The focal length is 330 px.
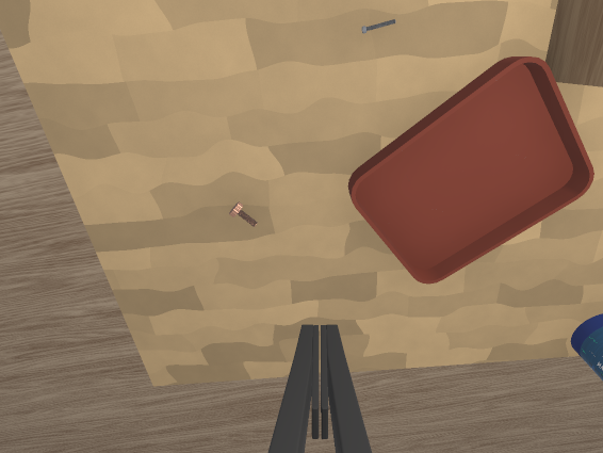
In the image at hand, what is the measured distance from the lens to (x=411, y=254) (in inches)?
12.90

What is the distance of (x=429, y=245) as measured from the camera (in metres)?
0.323

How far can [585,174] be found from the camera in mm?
273

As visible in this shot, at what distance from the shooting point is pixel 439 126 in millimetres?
271

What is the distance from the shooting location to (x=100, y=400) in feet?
5.779

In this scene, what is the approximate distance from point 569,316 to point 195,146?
0.435m

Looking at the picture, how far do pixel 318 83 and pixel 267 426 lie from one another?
2026 millimetres

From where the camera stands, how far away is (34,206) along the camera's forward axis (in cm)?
126.1

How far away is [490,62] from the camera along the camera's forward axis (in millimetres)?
251

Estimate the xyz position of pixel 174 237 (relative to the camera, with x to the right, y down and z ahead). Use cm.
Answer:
(-12.2, 1.0, 32.4)

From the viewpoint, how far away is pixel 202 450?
6.450 feet

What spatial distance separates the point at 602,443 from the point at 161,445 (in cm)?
260.0

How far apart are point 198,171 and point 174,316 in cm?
17.1

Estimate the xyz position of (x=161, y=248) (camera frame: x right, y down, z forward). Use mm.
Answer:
(-136, 21, 330)
